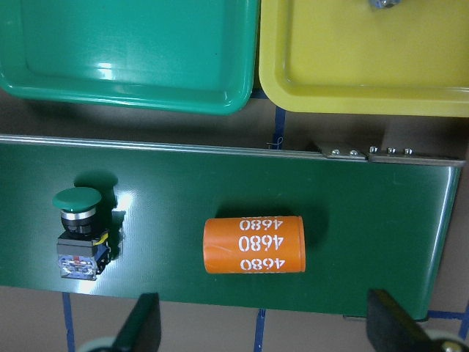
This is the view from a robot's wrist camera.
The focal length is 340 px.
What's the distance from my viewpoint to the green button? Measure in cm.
Looks like 28.8 centimeters.
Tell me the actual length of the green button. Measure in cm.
That's around 3.8 centimeters.
